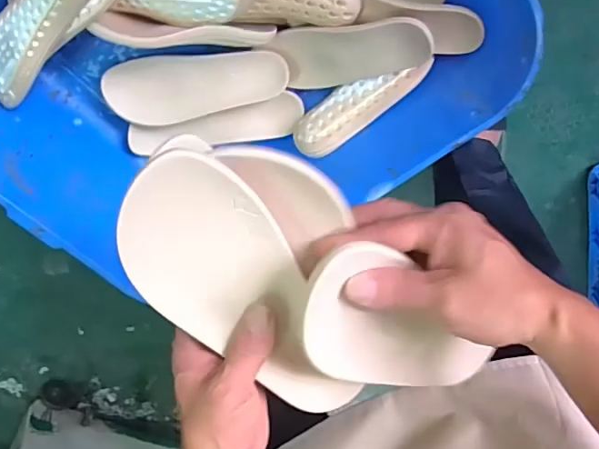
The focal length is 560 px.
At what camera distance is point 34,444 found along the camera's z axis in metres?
0.877

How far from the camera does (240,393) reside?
1.130 feet

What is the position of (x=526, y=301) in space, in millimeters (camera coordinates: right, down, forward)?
(129, 39, 299)

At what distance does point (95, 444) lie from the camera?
963 mm

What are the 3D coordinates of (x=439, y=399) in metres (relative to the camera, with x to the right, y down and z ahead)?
(0.130, 0.157, 0.486)

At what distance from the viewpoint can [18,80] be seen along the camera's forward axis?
572 millimetres

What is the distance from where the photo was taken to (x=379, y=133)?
0.675 m

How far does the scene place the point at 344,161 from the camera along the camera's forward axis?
688 mm

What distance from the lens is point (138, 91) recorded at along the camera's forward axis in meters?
0.666

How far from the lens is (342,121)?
68.7 cm

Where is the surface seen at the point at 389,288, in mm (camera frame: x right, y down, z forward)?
(52, 36, 320)

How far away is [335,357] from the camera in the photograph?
1.151ft
